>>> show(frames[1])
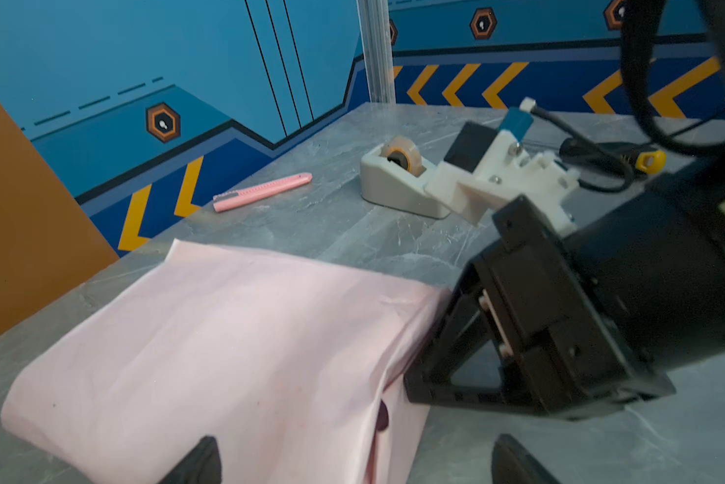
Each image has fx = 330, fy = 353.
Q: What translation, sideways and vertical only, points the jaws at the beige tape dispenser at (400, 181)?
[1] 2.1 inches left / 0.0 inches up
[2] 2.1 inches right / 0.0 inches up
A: 2
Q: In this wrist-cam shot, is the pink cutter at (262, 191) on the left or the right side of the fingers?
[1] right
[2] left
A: 2
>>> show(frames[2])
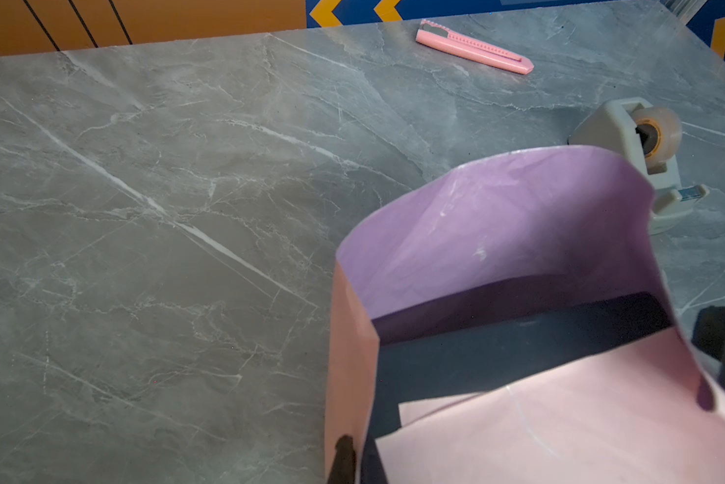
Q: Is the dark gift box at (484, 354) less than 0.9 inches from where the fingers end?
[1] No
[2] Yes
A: 1
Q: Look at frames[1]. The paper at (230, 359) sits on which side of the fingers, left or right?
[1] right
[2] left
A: 2
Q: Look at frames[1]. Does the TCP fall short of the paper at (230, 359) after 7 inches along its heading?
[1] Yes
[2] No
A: 2
